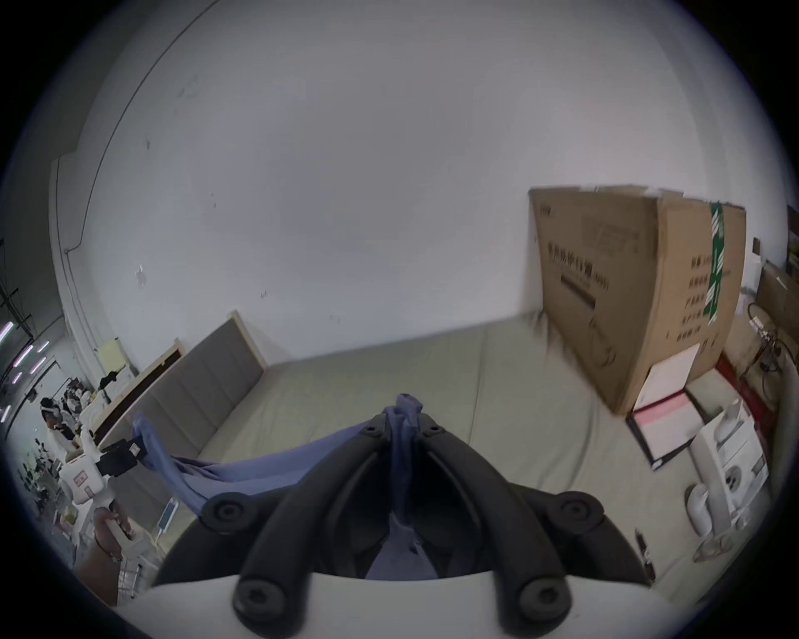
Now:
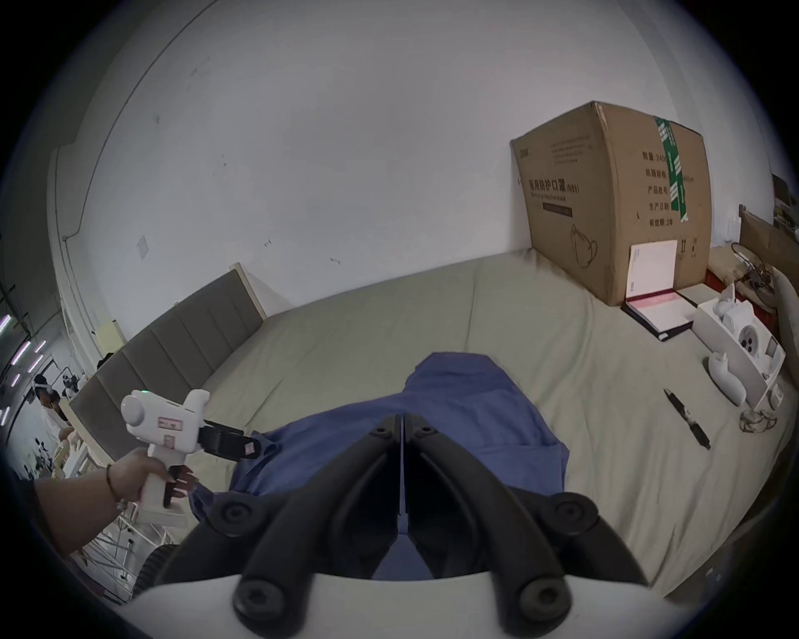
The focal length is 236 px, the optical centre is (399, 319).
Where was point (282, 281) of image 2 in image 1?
[281, 333]
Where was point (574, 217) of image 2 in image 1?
[597, 311]
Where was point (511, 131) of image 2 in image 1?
[531, 179]
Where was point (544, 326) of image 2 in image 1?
[545, 446]
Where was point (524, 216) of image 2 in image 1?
[538, 277]
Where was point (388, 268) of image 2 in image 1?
[391, 329]
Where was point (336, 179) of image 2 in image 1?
[333, 233]
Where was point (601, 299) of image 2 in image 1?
[609, 406]
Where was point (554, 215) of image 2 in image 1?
[572, 295]
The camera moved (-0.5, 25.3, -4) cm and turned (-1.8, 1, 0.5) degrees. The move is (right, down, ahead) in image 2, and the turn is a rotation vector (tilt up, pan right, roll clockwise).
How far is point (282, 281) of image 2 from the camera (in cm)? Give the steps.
Same point in image 1: (281, 333)
Lens distortion: too large to triangulate
Depth ≈ 119.0 cm
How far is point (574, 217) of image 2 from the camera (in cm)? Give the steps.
Same point in image 1: (597, 311)
Lens distortion: too large to triangulate
Depth ≈ 51.7 cm
